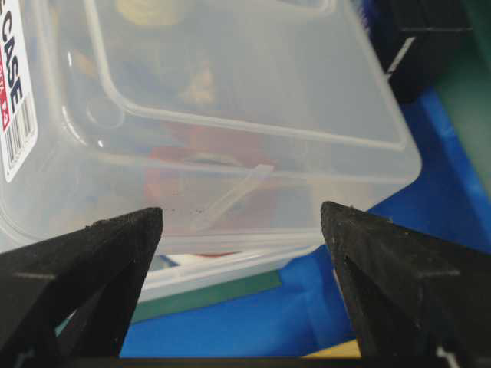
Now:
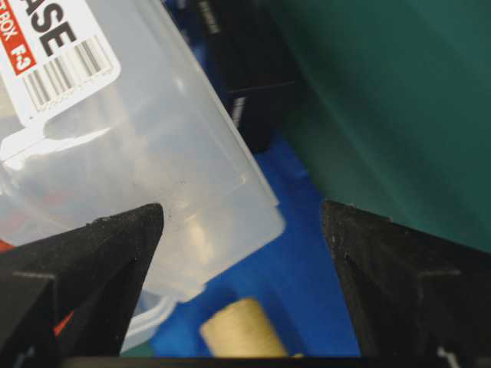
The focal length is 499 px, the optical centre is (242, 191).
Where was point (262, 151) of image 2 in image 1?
[409, 102]
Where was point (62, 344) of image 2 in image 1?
on the gripper
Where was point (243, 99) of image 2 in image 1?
[413, 39]
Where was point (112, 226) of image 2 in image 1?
on the gripper
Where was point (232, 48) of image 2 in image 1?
out of view
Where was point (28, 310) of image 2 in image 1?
on the gripper
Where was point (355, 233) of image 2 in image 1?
on the gripper
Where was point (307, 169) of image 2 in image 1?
[453, 127]
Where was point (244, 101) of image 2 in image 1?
[412, 42]
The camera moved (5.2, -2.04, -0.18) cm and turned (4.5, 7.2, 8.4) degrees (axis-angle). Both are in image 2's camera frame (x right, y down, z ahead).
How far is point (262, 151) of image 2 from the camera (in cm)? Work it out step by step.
Same point in image 1: (409, 102)
Lens distortion: small
Without the rotation = (409, 102) rotated by (-4.5, -7.2, -8.4) degrees = (329, 126)
Disparity in x = 329 - 262 = 67 px
Pixels from centre = 329 - 242 = 87 px
Depth = (focal length * move right - pixels from centre * move ahead) / disparity = (499 * 5.2 - 87 * (-0.18)) / 67 = (2594.8 - (-15.66)) / 67 = 2610.46 / 67 = 39.0 cm
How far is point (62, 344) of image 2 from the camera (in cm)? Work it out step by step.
Same point in image 1: it moves with the camera, so can't triangulate
Depth by eye ≈ 11.5 cm
